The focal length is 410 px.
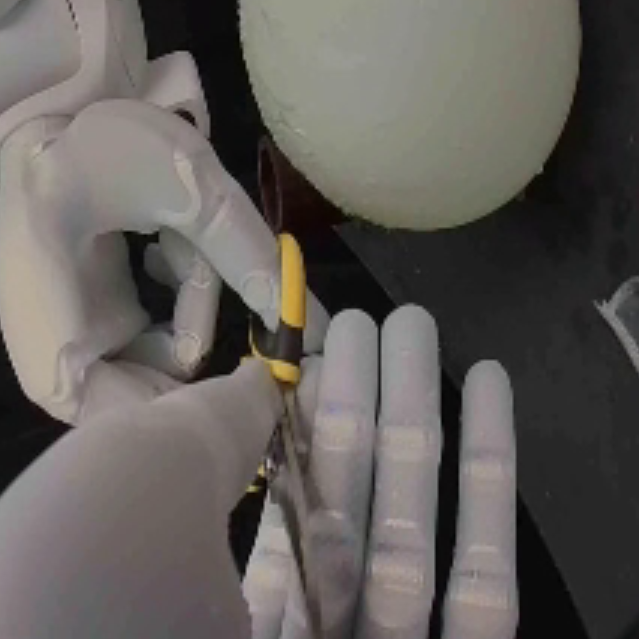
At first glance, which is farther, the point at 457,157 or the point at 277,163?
the point at 277,163

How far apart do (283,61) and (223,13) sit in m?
0.971

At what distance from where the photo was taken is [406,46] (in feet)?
0.493

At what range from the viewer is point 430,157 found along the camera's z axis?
172 mm

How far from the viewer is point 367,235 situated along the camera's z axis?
48.1cm

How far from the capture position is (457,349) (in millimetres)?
353

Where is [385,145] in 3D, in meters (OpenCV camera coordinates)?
(0.028, -0.057, 0.169)

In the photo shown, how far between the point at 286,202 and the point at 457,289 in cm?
15.4

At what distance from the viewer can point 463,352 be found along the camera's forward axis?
34.6 cm

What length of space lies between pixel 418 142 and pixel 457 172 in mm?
22

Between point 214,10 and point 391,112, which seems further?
point 214,10

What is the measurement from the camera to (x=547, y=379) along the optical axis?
260 millimetres

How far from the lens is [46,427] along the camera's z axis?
2.248ft

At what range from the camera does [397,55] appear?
15.2cm

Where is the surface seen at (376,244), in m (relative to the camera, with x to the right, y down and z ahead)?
(0.063, -0.067, 0.465)

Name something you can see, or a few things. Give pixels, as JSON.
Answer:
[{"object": "scissors", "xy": [283, 322]}]

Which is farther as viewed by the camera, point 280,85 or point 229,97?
point 229,97
